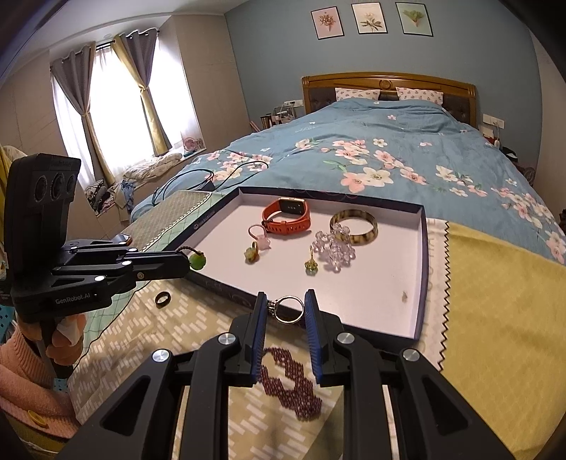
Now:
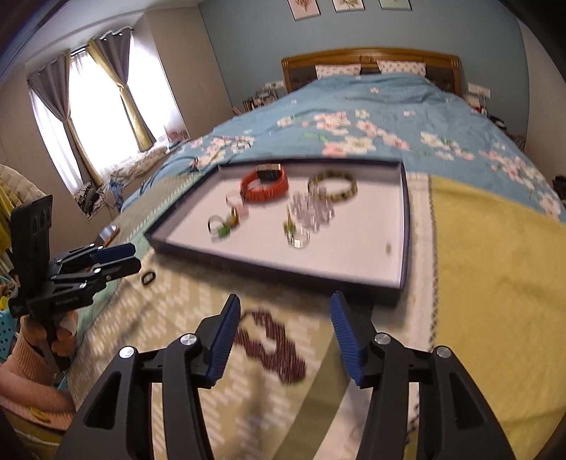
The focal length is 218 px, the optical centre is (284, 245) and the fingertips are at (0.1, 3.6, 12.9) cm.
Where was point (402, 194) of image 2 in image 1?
[421, 241]
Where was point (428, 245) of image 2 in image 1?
[441, 293]
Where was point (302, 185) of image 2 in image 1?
[324, 222]
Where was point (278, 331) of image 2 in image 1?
[297, 370]
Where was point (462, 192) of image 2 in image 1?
[476, 238]
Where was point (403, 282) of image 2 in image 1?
[417, 333]
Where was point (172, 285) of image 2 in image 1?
[188, 311]
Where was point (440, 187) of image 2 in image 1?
[456, 233]
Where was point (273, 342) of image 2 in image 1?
[292, 380]
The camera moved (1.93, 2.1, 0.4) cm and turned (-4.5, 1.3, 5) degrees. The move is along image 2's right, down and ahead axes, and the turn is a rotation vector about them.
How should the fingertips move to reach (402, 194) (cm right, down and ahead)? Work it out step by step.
Match in image 1: (421, 241)
Lens distortion: too large to triangulate
Estimated depth ≈ 22.3 cm
Right of the camera ≈ 13.8 cm
Down from the camera ≈ -5.9 cm
From the fingertips = (right, down, depth) - fingertips = (13.8, -5.9, 22.3) - (0.1, 3.6, 12.9) = (13.7, -9.5, 9.4) cm
If I closed now, would that point be between the fingertips? no
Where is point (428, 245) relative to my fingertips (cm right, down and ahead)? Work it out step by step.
Match in image 1: (441, 293)
Lens distortion: too large to triangulate
Estimated depth ≈ 17.3 cm
Right of the camera ≈ 13.6 cm
Down from the camera ≈ 0.1 cm
From the fingertips = (right, down, depth) - fingertips = (13.6, 0.1, 17.3) - (0.1, 3.6, 12.9) = (13.5, -3.5, 4.4) cm
If I closed now, would that point be between the fingertips? no
